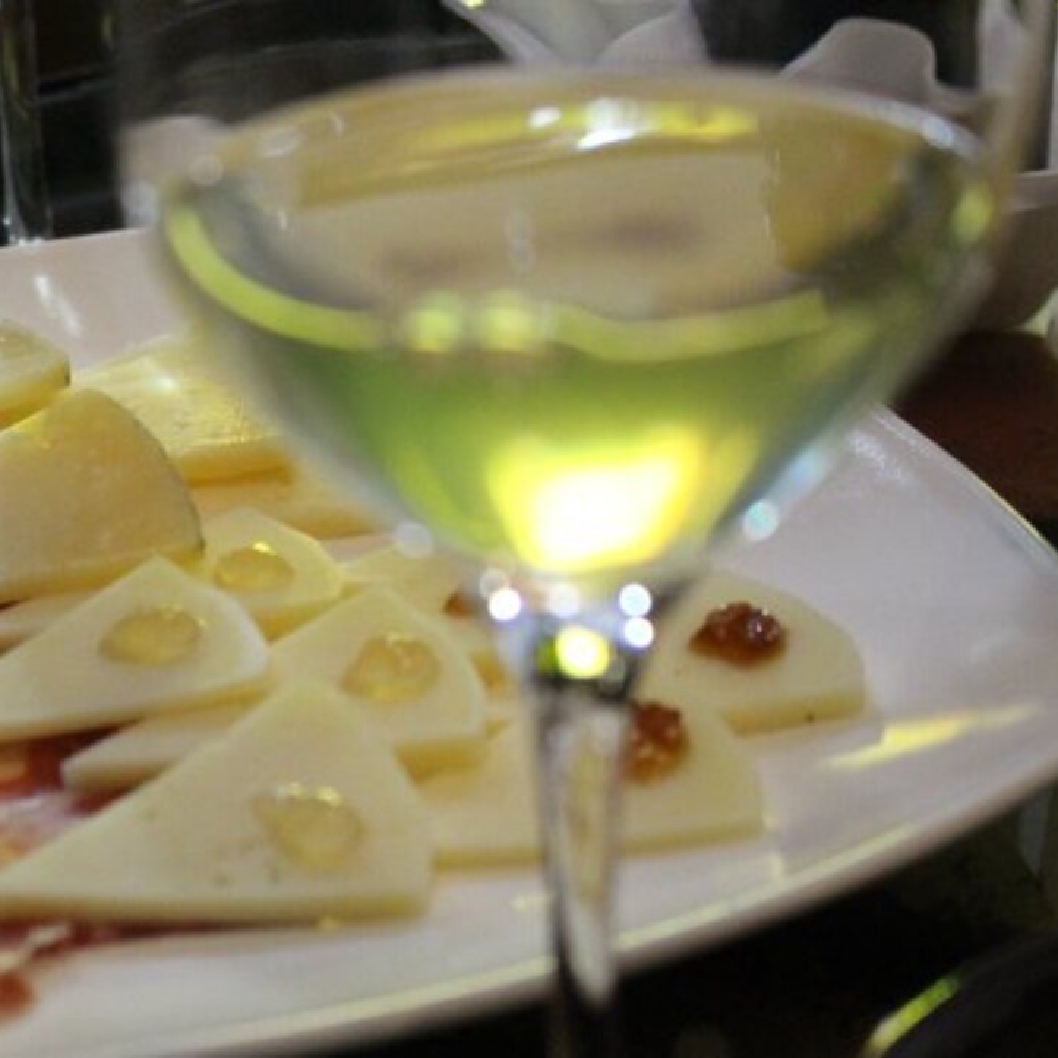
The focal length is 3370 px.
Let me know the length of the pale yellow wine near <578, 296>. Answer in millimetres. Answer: approx. 72 millimeters
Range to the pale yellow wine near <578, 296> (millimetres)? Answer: approx. 309 millimeters
